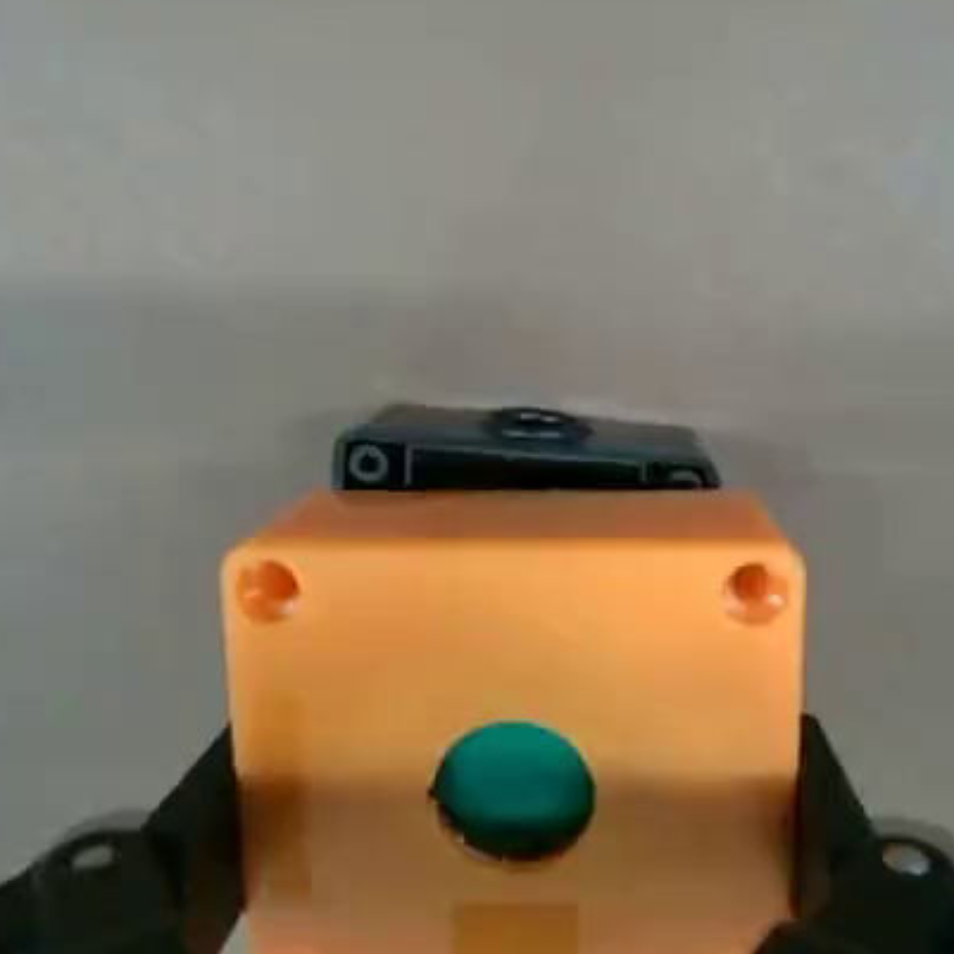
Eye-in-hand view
Prompt: Is the Euclidean distance from the gripper fingertips to the green button @ <515, 783> greater than 5 cm? True or false?
Response: False

Prompt: Is the orange button box @ <515, 662> inside the sphere of radius 8 cm centered on the gripper fingertips? True or false?
Response: True

